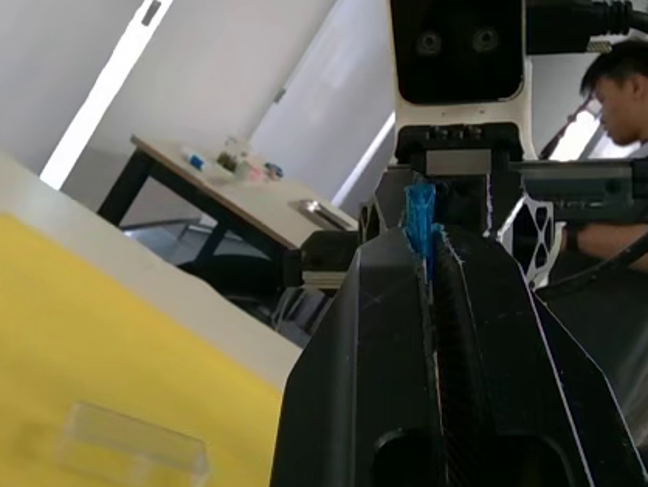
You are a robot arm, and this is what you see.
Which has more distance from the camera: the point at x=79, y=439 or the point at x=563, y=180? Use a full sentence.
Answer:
Of the pair the point at x=563, y=180 and the point at x=79, y=439, the one farther out is the point at x=79, y=439.
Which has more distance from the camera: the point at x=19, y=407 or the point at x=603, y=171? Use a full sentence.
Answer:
Of the pair the point at x=603, y=171 and the point at x=19, y=407, the one farther out is the point at x=19, y=407.
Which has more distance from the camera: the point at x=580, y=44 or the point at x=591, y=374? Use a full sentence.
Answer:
Of the pair the point at x=591, y=374 and the point at x=580, y=44, the one farther out is the point at x=580, y=44.
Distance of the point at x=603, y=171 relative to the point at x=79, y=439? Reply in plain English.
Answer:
Straight-line distance, the point at x=79, y=439 to the point at x=603, y=171: 13.6 inches.
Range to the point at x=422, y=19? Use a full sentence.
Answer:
Relative to the camera, the point at x=422, y=19 sits at a depth of 7.5 inches.
